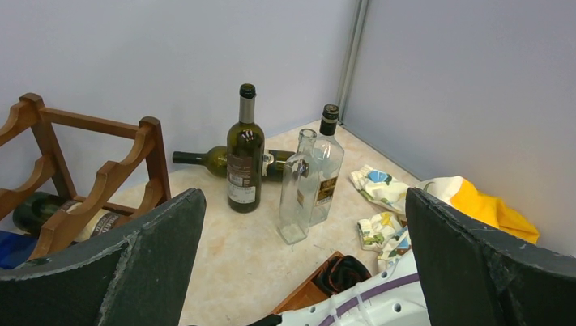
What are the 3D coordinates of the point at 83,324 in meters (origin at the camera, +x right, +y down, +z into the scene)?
(-0.041, 0.032, 0.072)

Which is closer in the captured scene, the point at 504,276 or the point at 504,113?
the point at 504,276

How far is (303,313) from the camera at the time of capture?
14.56 inches

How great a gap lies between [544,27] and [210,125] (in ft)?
2.476

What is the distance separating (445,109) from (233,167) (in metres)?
0.560

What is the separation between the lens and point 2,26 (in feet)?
1.751

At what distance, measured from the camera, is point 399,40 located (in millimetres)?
912

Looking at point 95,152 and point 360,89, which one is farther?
point 360,89

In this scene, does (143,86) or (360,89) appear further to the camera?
(360,89)

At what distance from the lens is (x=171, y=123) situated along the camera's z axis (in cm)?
81.1

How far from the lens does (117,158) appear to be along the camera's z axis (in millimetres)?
781

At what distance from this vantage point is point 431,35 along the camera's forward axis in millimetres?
837

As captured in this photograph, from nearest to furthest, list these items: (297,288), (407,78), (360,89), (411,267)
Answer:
(411,267) → (297,288) → (407,78) → (360,89)

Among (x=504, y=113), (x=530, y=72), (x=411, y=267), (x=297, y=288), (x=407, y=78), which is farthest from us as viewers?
(x=407, y=78)

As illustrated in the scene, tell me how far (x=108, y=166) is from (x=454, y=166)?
0.811 metres

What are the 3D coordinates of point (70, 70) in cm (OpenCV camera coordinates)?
(-38.3, -16.3, 62.2)

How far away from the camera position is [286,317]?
0.377 metres

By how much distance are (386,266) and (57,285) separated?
671 mm

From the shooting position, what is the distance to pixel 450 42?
0.806m

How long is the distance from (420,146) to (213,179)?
1.895 feet

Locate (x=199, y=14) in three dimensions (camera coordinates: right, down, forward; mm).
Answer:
(-179, -304, 708)

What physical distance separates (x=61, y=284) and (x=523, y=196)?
0.941 m

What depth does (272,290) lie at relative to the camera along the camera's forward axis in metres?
0.645
